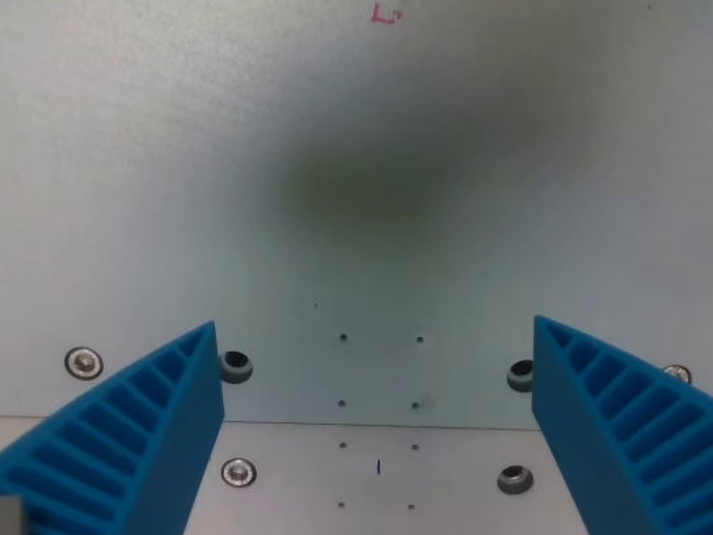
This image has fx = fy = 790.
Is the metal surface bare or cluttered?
Bare, no loose objects

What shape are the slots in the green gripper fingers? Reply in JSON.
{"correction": "the gripper fingers are blue, not green", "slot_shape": "long, narrow bars"}

Tell me: the metal plate near (181, 158) or point (444, 463), which is nearer the camera? Answer in a sentence.
The closer one is the metal plate near (181, 158).

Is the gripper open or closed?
The gripper is open.

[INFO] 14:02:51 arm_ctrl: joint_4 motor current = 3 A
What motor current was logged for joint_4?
The logged motor current for joint_4 was 3 A.

